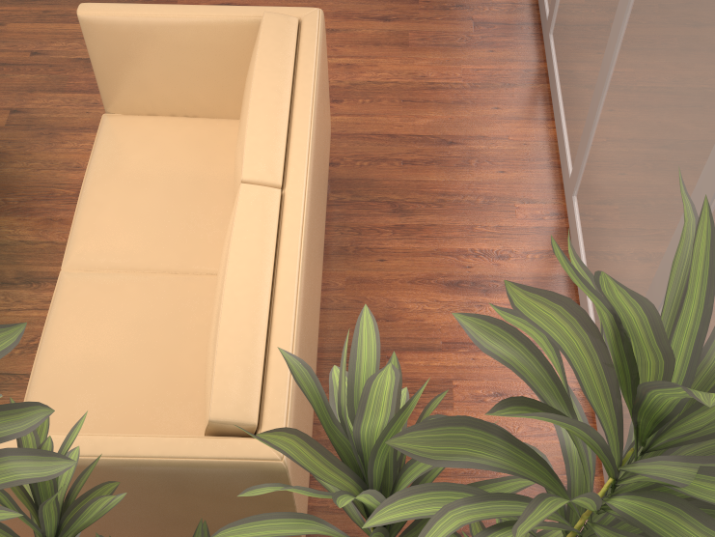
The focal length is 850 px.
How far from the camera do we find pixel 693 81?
2.18m

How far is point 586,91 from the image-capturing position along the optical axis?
11.0 feet

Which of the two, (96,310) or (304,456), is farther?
(96,310)

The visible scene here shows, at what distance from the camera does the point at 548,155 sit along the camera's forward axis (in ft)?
12.4

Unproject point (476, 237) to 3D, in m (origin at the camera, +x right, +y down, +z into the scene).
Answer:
(0.49, -0.13, 3.51)

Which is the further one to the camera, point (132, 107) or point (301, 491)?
point (132, 107)

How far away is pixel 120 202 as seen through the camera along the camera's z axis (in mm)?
3061

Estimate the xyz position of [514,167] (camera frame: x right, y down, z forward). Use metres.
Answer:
(0.68, -0.43, 3.75)

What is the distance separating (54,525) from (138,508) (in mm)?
743

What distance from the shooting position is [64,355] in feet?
8.73

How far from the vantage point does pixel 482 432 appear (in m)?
1.07

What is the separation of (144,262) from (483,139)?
5.51ft

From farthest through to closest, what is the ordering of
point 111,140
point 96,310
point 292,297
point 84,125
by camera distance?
point 84,125 → point 111,140 → point 96,310 → point 292,297

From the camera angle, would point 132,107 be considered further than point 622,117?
Yes

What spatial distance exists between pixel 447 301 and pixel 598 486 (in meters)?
0.91

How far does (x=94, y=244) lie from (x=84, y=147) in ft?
3.42

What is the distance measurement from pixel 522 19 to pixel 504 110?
670 millimetres

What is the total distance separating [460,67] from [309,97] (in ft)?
5.03

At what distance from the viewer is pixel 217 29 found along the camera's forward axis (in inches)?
123

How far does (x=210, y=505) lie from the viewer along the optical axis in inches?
87.4

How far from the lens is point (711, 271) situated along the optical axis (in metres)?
0.82

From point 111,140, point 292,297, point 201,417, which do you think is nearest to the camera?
point 292,297

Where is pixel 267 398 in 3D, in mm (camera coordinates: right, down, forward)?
(-227, 328, 2137)
